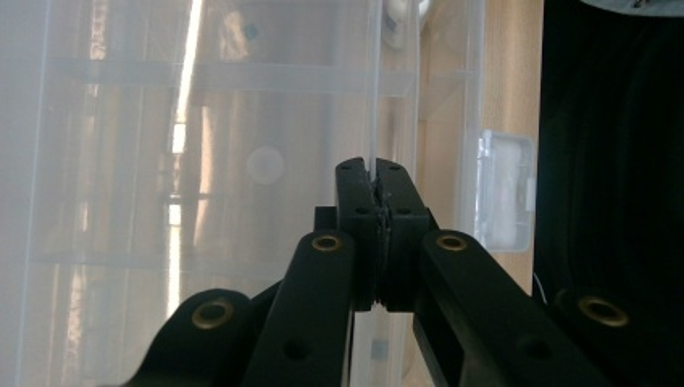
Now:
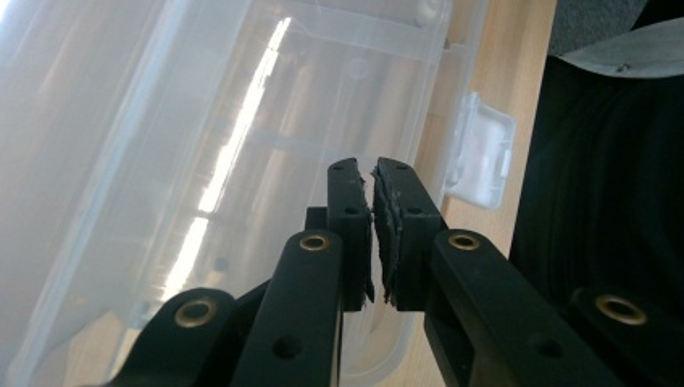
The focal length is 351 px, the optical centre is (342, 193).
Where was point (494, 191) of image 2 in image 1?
[519, 226]
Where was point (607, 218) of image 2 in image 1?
[636, 209]
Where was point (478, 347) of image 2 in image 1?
on the gripper
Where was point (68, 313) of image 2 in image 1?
out of view
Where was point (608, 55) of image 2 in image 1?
out of view
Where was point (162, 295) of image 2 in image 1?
hidden
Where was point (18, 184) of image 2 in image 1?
out of view
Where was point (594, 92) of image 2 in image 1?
[598, 45]
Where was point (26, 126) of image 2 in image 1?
out of view
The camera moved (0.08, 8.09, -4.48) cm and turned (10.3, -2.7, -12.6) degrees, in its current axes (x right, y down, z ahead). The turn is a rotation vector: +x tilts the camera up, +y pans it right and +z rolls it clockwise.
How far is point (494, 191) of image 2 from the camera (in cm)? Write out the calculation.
In image 1: (519, 226)
Lens distortion: small
Without the rotation = (519, 226) rotated by (-10.3, 2.7, 12.6) degrees = (529, 336)
Parallax in y = 336 - 191 = 145 px
Pixels from centre = 336 - 193 = 143 px
Depth = (focal length * move down - pixels from centre * move ahead) / parallax = (351 * 8.09 - 143 * (-4.48)) / 145 = (2839.59 - (-640.64)) / 145 = 3480.23 / 145 = 24.0 cm
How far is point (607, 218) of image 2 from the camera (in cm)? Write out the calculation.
In image 1: (636, 209)
Lens distortion: small
Without the rotation = (636, 209) rotated by (-10.3, 2.7, 12.6) degrees = (660, 347)
Parallax in y = 347 - 218 = 129 px
Pixels from centre = 347 - 193 = 154 px
Depth = (focal length * move down - pixels from centre * move ahead) / parallax = (351 * 8.09 - 154 * (-4.48)) / 129 = (2839.59 - (-689.92)) / 129 = 3529.51 / 129 = 27.4 cm
